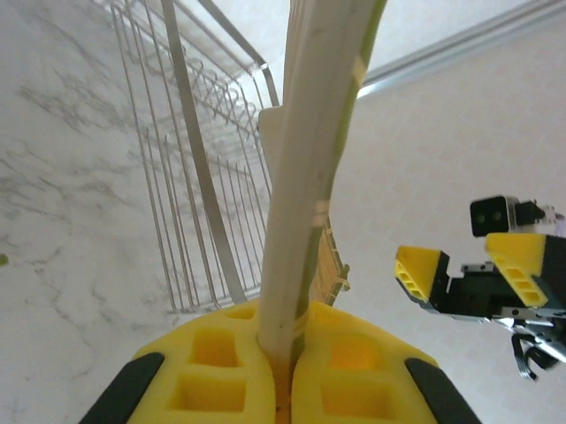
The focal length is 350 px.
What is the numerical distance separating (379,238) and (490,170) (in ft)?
0.86

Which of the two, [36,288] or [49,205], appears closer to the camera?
[36,288]

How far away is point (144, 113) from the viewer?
1.445 ft

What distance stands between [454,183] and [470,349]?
13.37 inches

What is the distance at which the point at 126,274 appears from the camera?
0.34 m

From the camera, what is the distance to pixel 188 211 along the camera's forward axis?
46.6 centimetres

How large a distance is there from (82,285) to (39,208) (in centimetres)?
7.2

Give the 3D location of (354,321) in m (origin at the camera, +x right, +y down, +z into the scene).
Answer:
(0.016, 0.025, 0.078)

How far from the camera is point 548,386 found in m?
0.64

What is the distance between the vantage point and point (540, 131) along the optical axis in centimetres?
67.4

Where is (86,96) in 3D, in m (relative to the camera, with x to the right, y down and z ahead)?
(-0.204, -0.119, 0.357)

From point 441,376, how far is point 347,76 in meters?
0.05

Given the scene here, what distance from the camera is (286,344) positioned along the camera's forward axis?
66 mm

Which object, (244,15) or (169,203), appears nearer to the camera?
(169,203)

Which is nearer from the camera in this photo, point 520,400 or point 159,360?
point 159,360

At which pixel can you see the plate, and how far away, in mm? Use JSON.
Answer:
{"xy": [309, 159], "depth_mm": 54}

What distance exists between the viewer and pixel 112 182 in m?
0.36

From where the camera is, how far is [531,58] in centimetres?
68.9
